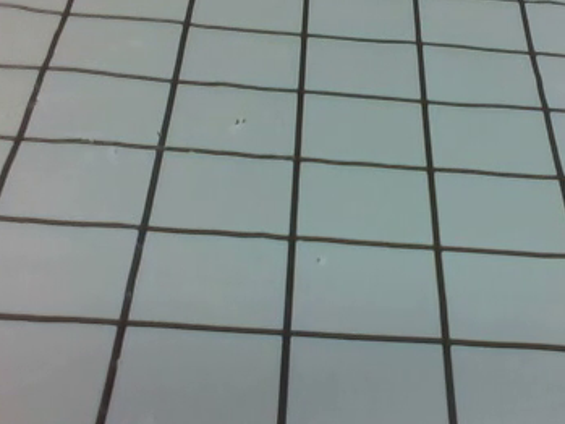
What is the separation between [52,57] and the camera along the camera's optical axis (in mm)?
492

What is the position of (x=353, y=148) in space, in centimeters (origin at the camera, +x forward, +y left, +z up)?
(45.8, -3.3, 3.0)

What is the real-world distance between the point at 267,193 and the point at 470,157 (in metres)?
0.100

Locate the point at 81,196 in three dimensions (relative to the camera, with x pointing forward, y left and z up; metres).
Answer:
(0.423, 0.084, 0.006)

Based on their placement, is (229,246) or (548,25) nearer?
(229,246)

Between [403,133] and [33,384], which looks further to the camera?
[403,133]

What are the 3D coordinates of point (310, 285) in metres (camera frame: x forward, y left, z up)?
(0.394, -0.011, -0.030)

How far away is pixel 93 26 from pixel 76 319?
19.4 cm

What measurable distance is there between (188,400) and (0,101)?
190mm

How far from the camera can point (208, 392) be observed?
0.355m

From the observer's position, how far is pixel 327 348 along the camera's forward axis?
37.1 cm

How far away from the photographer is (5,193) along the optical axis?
0.422m

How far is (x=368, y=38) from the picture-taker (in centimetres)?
52.6

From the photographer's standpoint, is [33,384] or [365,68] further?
[365,68]

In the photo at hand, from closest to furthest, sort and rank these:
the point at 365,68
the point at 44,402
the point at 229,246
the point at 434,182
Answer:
the point at 44,402
the point at 229,246
the point at 434,182
the point at 365,68

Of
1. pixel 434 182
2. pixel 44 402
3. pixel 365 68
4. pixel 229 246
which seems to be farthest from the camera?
pixel 365 68

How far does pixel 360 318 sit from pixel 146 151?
13.0 centimetres

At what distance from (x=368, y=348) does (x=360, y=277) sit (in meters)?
0.037

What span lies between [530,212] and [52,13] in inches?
10.41

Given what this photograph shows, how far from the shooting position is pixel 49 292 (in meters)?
0.384

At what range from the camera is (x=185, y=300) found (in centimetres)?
38.5

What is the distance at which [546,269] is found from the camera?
410mm

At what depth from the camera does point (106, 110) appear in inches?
18.33
